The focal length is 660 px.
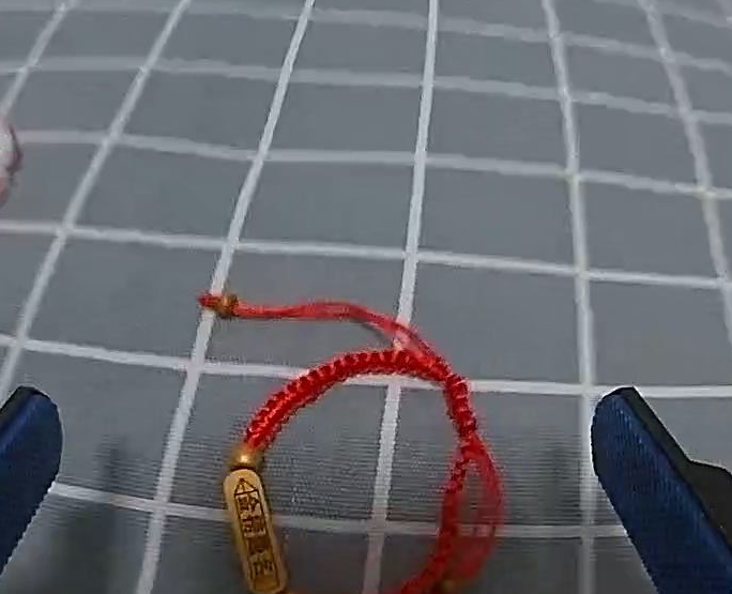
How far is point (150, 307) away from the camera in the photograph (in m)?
0.168

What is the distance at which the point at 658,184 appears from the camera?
0.201 m

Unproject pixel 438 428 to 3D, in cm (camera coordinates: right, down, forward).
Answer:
(1.7, 3.2, 15.6)

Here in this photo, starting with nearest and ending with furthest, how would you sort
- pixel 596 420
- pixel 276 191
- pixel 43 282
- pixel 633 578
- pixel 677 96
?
pixel 596 420
pixel 633 578
pixel 43 282
pixel 276 191
pixel 677 96

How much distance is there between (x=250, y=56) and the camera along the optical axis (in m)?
0.222

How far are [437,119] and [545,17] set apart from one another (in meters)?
0.082

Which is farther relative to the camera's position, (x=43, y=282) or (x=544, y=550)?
(x=43, y=282)

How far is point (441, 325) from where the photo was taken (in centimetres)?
17.1

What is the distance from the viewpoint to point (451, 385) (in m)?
0.157

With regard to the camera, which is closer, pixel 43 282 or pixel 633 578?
pixel 633 578

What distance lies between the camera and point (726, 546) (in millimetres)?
72

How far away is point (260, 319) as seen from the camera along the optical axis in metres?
0.168

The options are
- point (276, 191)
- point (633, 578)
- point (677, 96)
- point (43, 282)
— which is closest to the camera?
point (633, 578)

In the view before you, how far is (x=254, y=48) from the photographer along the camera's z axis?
0.223 metres

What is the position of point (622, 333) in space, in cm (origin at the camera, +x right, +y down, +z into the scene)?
(7.1, 1.1, 17.3)

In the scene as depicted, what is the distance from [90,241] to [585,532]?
0.500 feet

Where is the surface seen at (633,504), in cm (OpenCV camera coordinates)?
(4.5, 3.6, 10.1)

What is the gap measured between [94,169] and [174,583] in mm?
125

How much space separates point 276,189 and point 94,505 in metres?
0.103

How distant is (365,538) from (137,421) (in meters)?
0.061

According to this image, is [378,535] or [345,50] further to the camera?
[345,50]

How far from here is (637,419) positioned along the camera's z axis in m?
0.104

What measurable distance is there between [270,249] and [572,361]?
8.7cm
